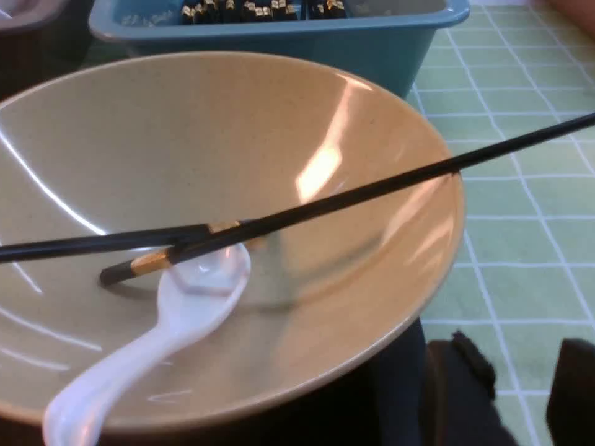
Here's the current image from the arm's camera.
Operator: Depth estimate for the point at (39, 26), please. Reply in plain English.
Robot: The point at (39, 26) appears at a camera distance of 35.7cm.
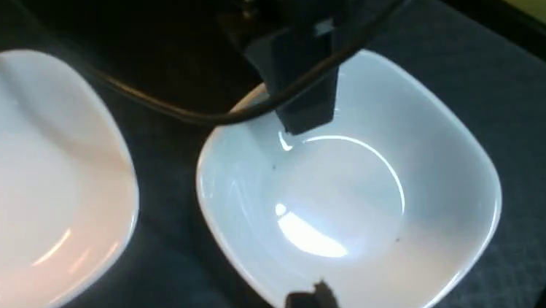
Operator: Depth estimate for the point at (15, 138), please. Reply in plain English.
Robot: The point at (15, 138) appears at a camera distance of 33.0cm.
